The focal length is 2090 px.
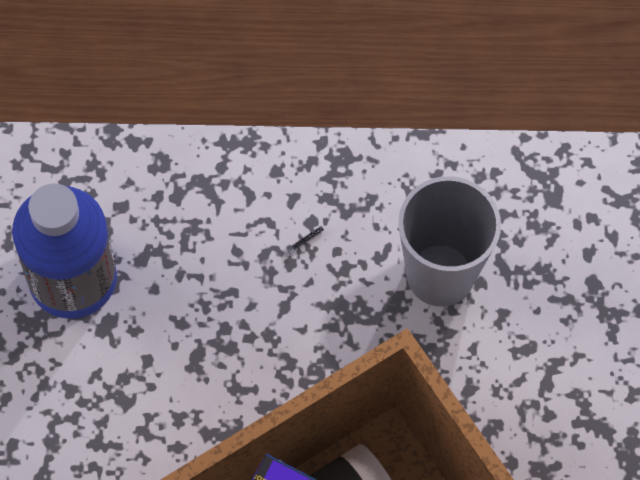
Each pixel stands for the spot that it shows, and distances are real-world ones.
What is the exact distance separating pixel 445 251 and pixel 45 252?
0.277 meters

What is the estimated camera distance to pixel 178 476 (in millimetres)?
1232

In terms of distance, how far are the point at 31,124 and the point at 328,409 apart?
0.323 meters

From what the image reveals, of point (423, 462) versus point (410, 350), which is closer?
point (410, 350)

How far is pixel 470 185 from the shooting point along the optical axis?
133.7 centimetres

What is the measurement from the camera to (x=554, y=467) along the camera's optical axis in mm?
1361

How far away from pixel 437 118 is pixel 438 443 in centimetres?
112.3

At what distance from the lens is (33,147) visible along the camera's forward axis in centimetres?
144.3

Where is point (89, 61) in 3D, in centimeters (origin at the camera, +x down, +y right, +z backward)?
(-20.7, -26.8, -242.8)

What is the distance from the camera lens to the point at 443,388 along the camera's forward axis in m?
1.255

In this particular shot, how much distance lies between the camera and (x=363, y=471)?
129.7cm

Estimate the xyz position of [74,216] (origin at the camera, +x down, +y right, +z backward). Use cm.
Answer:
(-1.5, -15.2, -129.3)

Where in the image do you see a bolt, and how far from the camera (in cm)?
(303, 240), 141.4 cm

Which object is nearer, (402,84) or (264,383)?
(264,383)

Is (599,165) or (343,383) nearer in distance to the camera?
(343,383)

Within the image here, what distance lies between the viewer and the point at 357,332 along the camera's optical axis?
4.576 feet

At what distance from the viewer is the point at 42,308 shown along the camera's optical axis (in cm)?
139.7

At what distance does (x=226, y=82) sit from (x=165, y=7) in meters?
0.122
